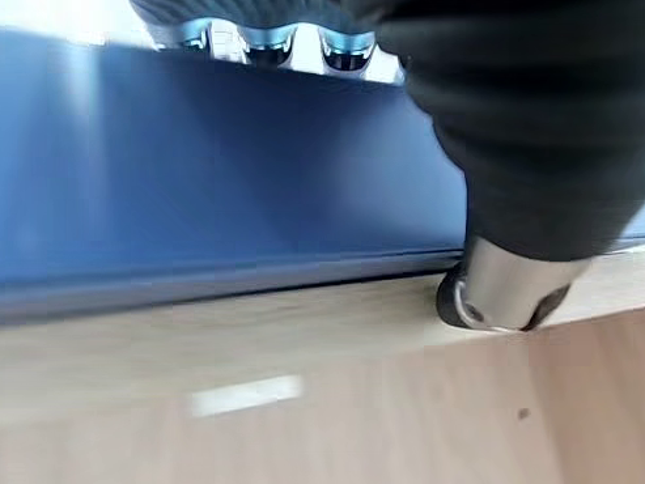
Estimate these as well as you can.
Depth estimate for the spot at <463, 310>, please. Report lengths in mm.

about 100 millimeters

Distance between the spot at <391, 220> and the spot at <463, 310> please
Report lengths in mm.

about 28 millimeters

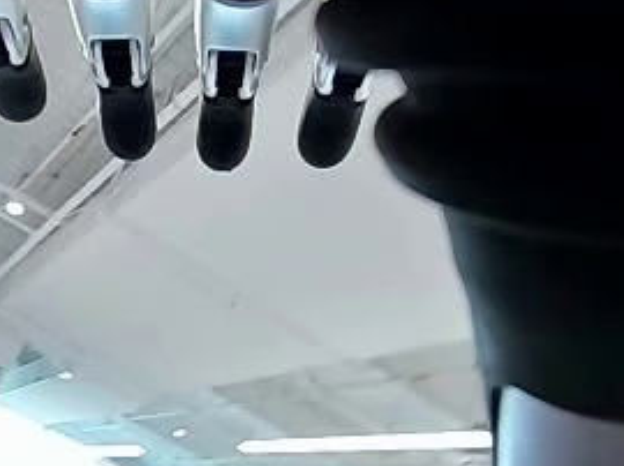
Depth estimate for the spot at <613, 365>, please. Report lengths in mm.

about 73 millimeters

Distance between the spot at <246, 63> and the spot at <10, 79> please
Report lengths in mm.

about 54 millimeters

